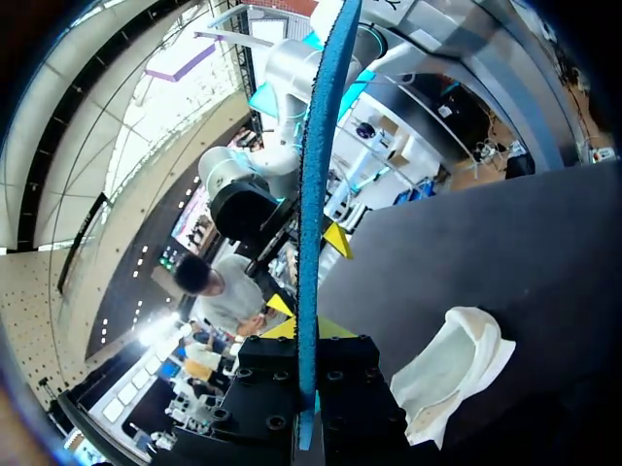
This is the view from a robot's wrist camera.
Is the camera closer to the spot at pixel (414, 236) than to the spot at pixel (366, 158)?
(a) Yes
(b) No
a
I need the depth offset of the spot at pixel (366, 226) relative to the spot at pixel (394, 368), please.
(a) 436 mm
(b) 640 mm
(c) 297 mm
b
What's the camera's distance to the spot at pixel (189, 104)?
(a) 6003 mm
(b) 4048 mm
b
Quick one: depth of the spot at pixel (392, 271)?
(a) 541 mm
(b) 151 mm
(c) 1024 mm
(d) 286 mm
a
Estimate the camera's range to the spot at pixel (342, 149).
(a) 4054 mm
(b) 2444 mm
a
